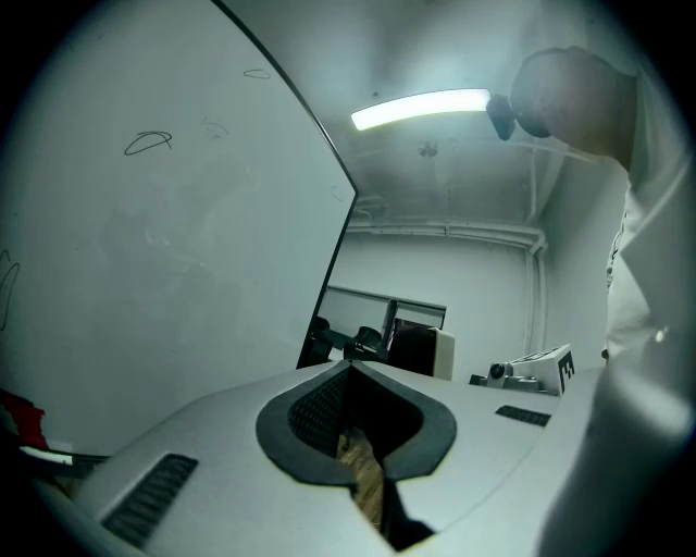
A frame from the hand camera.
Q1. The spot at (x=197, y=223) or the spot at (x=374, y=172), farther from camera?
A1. The spot at (x=374, y=172).

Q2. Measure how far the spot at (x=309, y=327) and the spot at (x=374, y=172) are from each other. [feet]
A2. 7.4 feet.

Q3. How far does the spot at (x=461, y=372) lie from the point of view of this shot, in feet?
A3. 5.4 feet.

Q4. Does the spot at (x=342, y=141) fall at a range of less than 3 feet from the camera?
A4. No.

